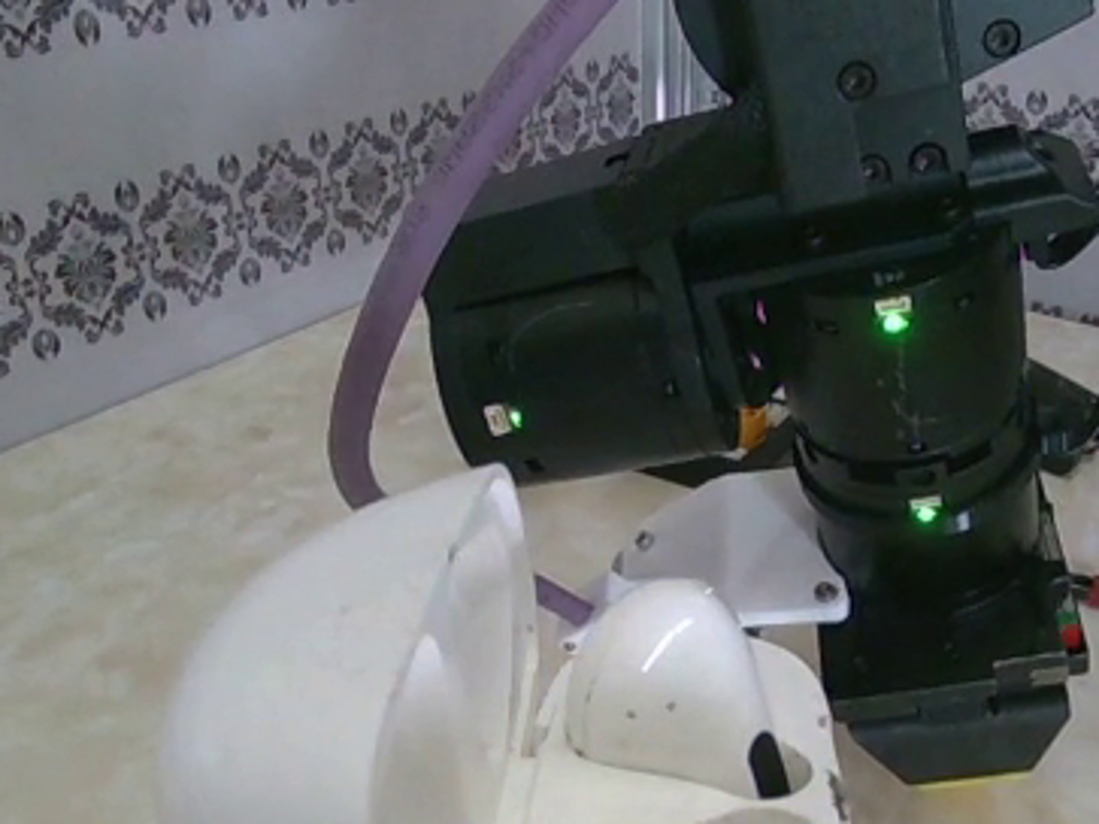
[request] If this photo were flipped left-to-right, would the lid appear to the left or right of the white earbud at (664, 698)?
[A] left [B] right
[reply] [B]
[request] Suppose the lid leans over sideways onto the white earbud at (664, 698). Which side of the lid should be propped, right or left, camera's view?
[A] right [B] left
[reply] [A]
